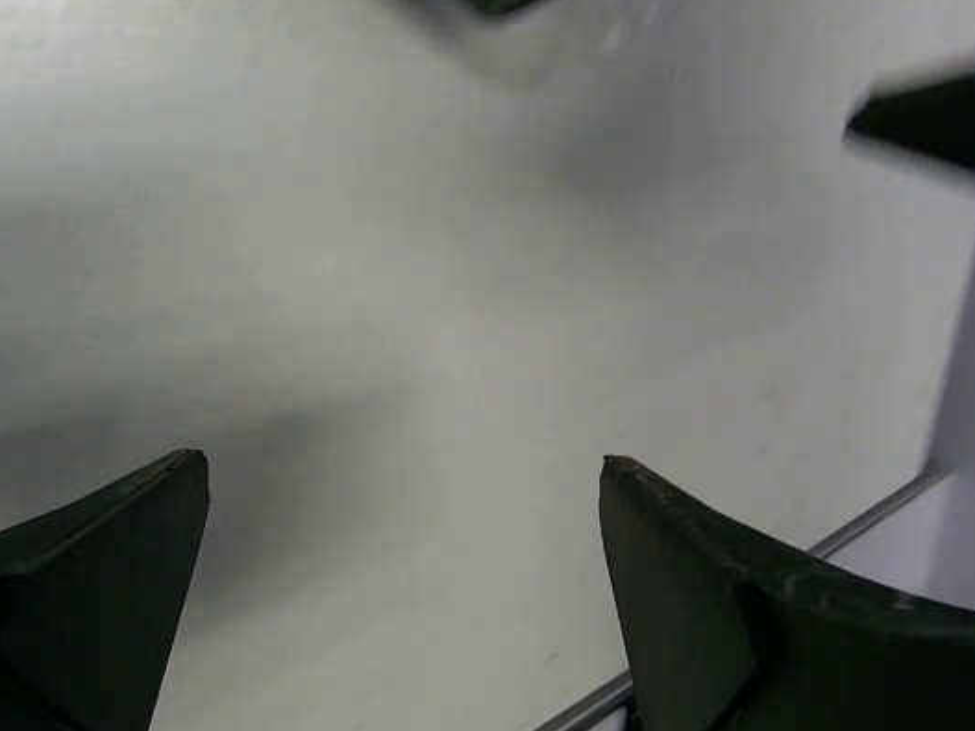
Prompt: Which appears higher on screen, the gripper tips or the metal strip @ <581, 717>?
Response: the gripper tips

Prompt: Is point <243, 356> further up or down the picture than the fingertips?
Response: up

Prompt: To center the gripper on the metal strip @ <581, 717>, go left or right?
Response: right

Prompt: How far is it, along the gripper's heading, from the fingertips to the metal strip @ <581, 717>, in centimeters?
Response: 2.8

